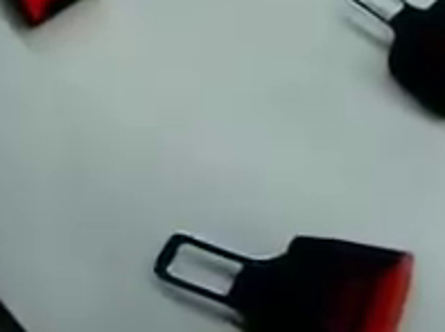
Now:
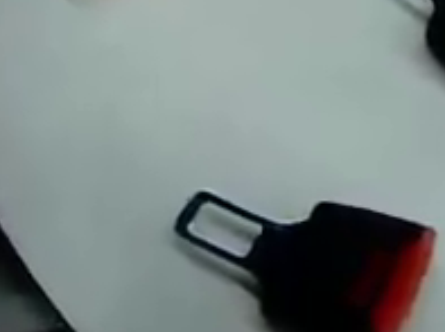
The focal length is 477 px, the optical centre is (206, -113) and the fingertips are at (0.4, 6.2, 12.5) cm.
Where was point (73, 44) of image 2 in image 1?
[36, 90]
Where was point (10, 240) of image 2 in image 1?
out of view
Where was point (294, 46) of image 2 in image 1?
[257, 82]
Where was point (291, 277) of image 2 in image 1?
[273, 309]
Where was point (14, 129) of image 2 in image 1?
out of view
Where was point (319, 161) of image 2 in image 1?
[291, 193]
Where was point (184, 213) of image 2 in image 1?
[162, 255]
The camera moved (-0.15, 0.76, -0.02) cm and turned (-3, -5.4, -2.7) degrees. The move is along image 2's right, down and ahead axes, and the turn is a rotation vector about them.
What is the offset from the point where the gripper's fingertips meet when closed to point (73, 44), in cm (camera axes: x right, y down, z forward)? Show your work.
Match in image 1: (36, 90)
Lens distortion: too large to triangulate
Depth by eye ≈ 23.0 cm
Right of the camera ≈ -6.9 cm
Down from the camera ≈ 8.1 cm
Offset = (right, down, depth) - fingertips = (-6.9, 8.1, 23.0) - (0.4, 6.2, 12.5) = (-7.3, 1.9, 10.5) cm
Between the fingers? no
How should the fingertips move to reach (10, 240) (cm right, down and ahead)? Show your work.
Match in image 1: out of view, so can't triangulate
Depth by eye ≈ 14.3 cm
Right of the camera ≈ -8.0 cm
Down from the camera ≈ 14.5 cm
Offset = (right, down, depth) - fingertips = (-8.0, 14.5, 14.3) - (0.4, 6.2, 12.5) = (-8.4, 8.3, 1.8) cm
Between the fingers? no
